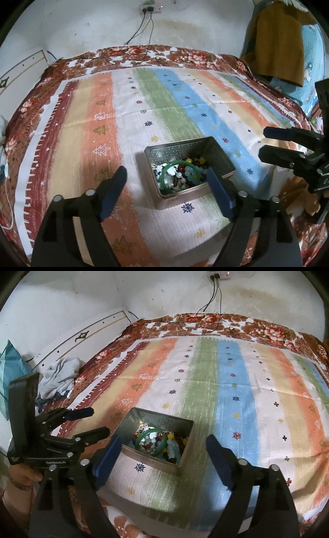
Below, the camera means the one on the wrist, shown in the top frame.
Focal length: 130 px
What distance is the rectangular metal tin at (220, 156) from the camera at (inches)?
I'd estimate 9.2 in.
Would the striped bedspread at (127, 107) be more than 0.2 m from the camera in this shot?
Yes.
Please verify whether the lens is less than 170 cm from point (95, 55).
Yes.
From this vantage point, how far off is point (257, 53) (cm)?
Somewhere near 85.6 cm.
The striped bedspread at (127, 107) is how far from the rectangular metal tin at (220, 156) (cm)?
Straight line: 31.4 cm.
